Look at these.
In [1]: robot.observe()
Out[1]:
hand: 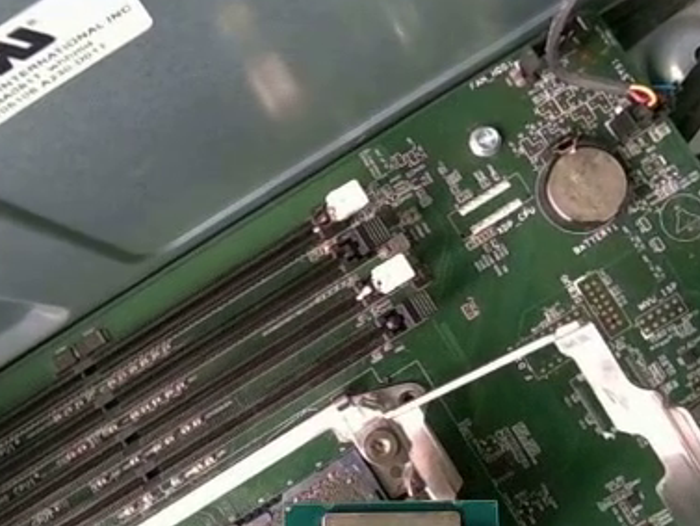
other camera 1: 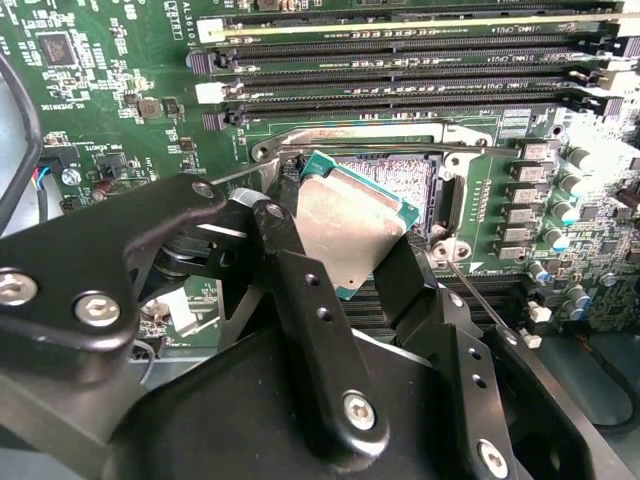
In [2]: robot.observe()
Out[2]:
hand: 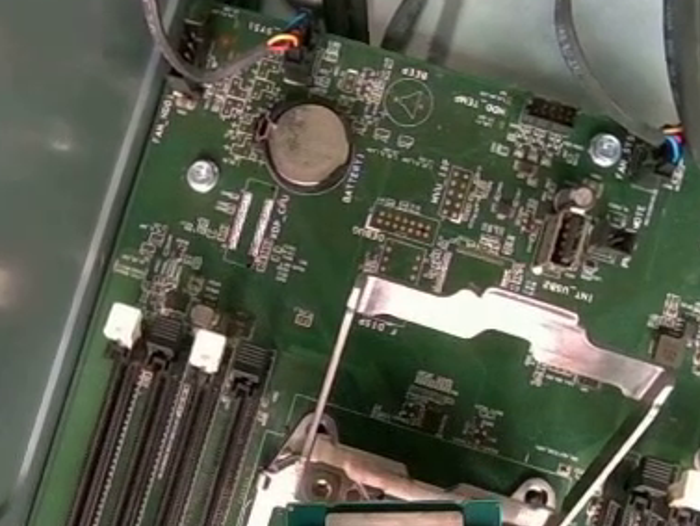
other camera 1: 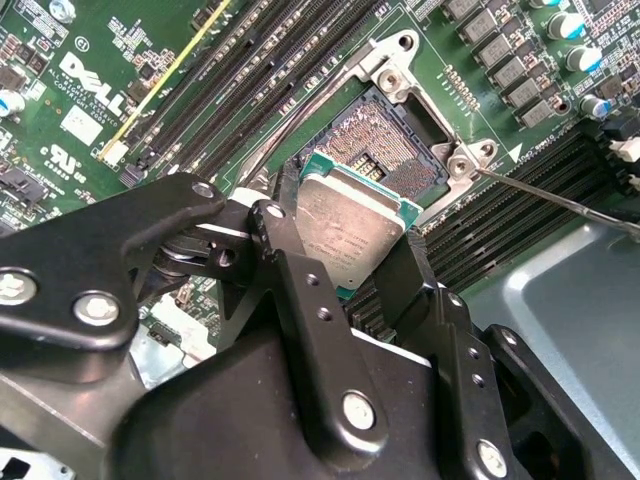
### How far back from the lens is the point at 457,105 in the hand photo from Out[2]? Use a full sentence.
Measured from the camera, the point at 457,105 in the hand photo from Out[2] is 18.8 cm away.

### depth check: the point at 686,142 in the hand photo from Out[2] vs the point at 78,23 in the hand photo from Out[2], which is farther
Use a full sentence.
Of the pair the point at 686,142 in the hand photo from Out[2] and the point at 78,23 in the hand photo from Out[2], the one farther out is the point at 686,142 in the hand photo from Out[2].

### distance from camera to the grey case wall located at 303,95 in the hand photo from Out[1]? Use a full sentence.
Relative to the camera, the grey case wall located at 303,95 in the hand photo from Out[1] sits at a depth of 14.7 cm.

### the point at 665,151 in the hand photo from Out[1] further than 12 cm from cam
yes

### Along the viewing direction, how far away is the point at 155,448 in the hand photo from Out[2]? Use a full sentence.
Measured from the camera, the point at 155,448 in the hand photo from Out[2] is 17.7 cm away.

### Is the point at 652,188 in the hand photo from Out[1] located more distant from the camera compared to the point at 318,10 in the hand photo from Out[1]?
yes

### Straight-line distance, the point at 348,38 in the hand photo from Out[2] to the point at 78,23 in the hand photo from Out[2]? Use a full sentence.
Taking depth into account, the point at 348,38 in the hand photo from Out[2] and the point at 78,23 in the hand photo from Out[2] are 8.0 cm apart.

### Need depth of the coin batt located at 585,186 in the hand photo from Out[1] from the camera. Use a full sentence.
The coin batt located at 585,186 in the hand photo from Out[1] has a depth from the camera of 18.6 cm.

